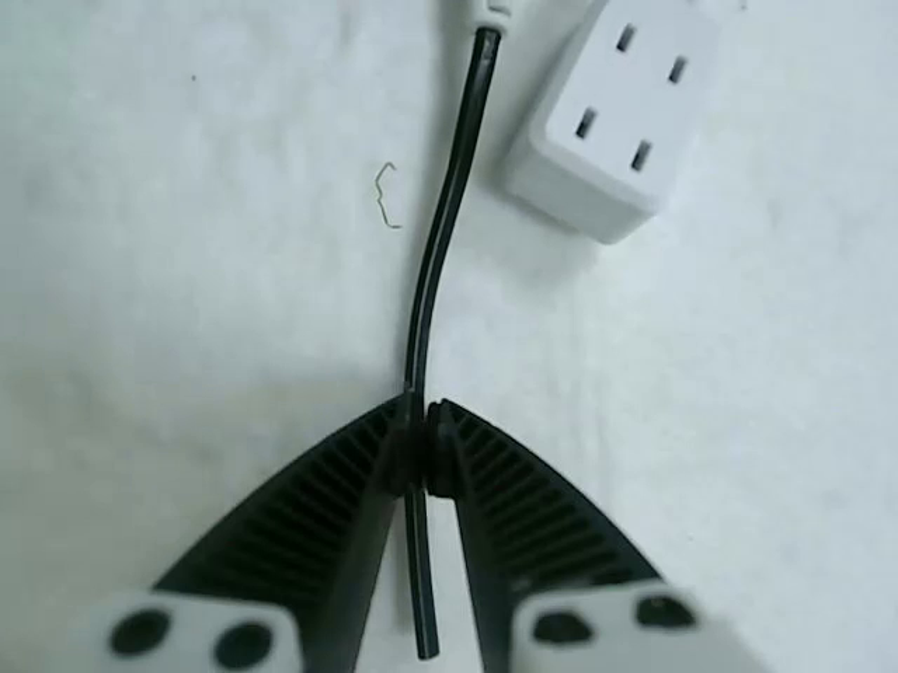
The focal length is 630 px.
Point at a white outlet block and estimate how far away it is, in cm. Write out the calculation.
Location: (612, 119)
Edges: (555, 71), (687, 144)
Span in the image = sqrt((687 - 555)^2 + (144 - 71)^2) = 151 px
True span: about 2.8 cm
Depth = focal length * true span / span in the image = 630 * 2.8 / 151 = 11.7 cm
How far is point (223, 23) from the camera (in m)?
0.130
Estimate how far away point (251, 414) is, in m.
0.129
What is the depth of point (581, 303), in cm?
14.1
